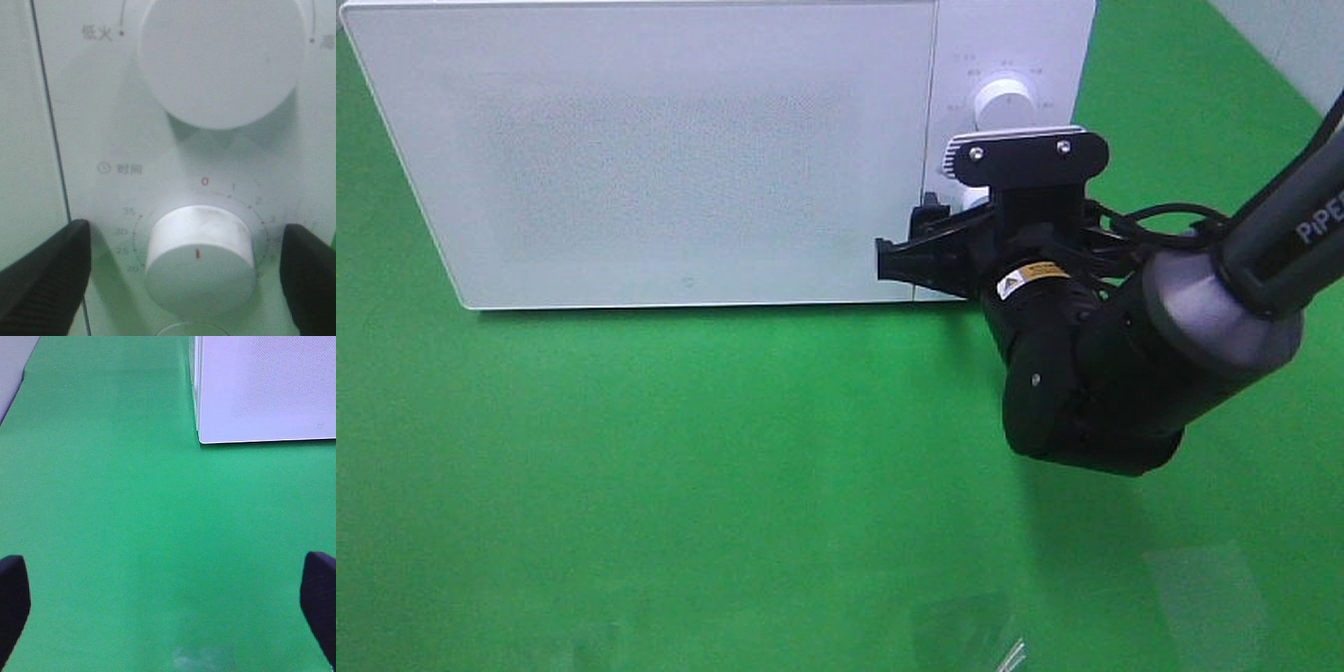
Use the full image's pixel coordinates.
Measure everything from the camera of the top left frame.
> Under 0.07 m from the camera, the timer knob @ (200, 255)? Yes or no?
No
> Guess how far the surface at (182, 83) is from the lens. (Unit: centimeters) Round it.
That's 8 cm.
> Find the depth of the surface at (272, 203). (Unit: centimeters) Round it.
Close to 11 cm.
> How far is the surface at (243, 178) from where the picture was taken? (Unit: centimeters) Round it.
Its depth is about 11 cm.
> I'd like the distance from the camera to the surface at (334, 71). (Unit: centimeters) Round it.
9 cm.
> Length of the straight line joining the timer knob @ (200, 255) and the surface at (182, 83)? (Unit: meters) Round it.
0.05 m or so.
